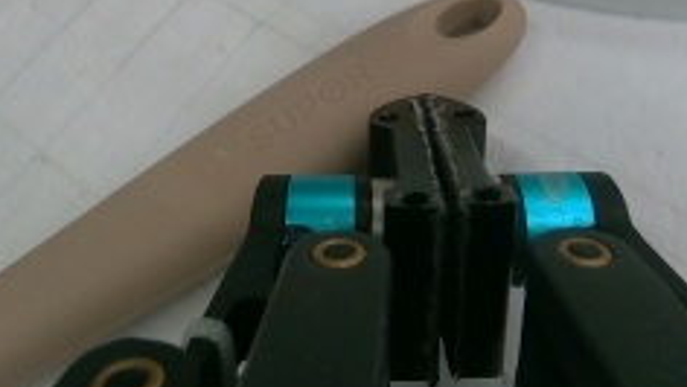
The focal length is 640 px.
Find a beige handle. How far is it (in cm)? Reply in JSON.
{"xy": [152, 240], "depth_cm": 8.9}
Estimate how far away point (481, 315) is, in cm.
7.3
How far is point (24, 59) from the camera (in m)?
0.139
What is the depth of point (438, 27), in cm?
10.0
